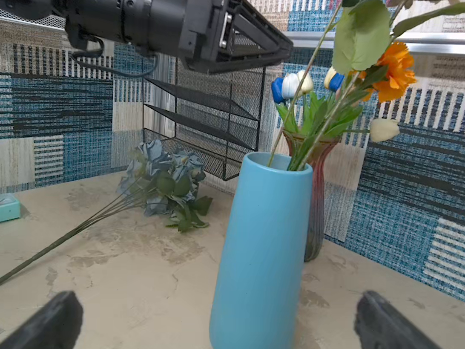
Seen from the camera, does reaching the orange flower at x=397, y=57 from its left put the hand between the blue vase and the orange flower at x=397, y=57? Return JSON. Answer: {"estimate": "yes"}
Copying the photo's arrangement of the blue vase and the orange flower at x=397, y=57 onto a shelf, which side would the blue vase occupy, left or right? Return JSON. Answer: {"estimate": "left"}
Picture a shutter sliding down over the image from the top. Which gets covered first: the blue vase or the orange flower at x=397, y=57? Return JSON. Answer: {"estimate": "the orange flower"}
